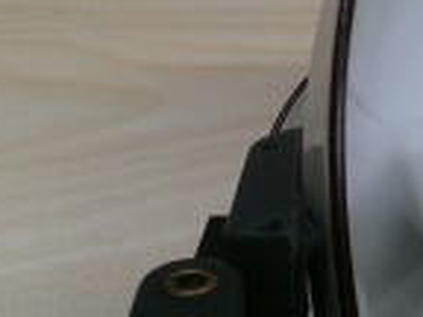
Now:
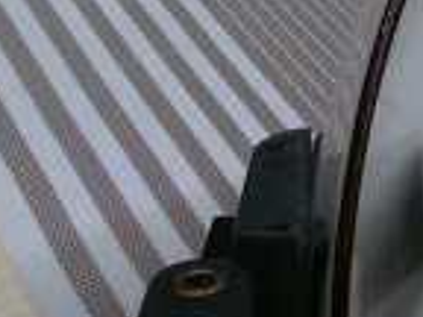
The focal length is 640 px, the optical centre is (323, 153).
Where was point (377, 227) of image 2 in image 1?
moved
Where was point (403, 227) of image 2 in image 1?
moved
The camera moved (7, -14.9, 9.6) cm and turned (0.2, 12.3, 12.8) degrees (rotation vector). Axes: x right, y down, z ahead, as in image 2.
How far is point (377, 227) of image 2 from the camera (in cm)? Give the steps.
In image 1: it moved, so can't triangulate
Depth by eye ≈ 9.9 cm
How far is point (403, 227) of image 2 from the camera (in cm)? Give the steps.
In image 1: it moved, so can't triangulate
Depth by eye ≈ 10.3 cm
